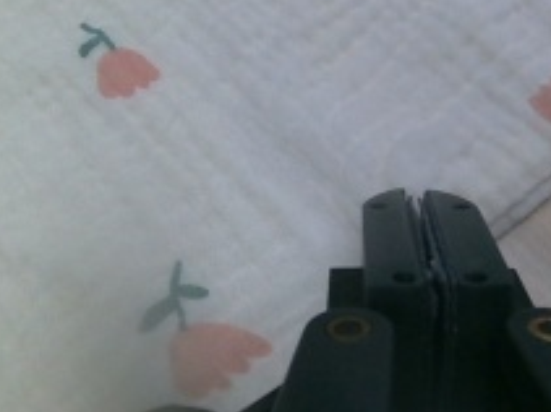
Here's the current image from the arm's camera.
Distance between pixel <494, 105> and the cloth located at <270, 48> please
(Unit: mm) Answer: 52
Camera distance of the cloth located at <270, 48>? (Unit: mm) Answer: 127
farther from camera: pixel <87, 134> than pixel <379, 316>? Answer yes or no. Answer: Yes.
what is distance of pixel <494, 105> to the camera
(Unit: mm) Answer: 99
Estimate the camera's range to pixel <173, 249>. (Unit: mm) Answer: 106
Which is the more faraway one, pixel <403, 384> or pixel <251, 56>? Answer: pixel <251, 56>
